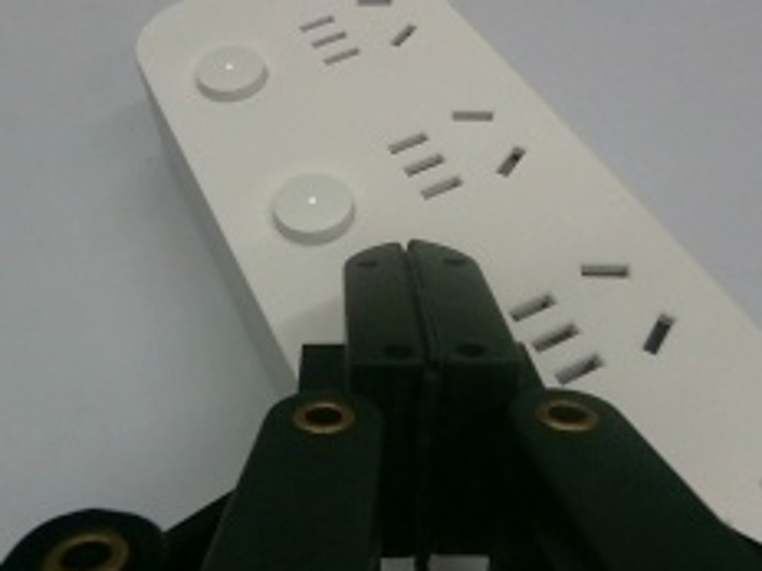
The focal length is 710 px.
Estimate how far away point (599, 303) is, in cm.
11.3
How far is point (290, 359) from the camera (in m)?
0.102
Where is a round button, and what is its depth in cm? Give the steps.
Position in the image: (310, 205)
Endpoints: (274, 210), (353, 210)
Span in the image = 353 − 274 = 79 px
True span ≈ 1.4 cm
Depth = focal length × true span / span in the image = 710 × 1.4 / 79 = 12.6 cm
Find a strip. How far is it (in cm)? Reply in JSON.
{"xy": [645, 356], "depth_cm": 10.8}
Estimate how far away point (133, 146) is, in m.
0.186
